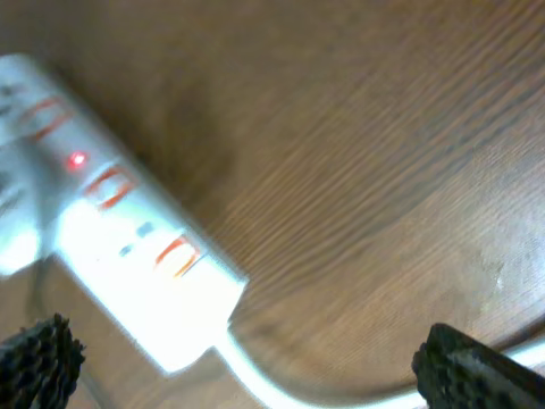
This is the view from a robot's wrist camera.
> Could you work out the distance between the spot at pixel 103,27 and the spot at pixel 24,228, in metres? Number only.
0.125
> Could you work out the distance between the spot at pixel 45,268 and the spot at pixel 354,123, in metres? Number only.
0.229
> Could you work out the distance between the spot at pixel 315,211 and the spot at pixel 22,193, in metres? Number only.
0.151
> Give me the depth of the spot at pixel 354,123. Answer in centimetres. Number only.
19.5
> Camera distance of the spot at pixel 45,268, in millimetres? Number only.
252
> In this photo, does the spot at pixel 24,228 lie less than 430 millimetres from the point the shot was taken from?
yes
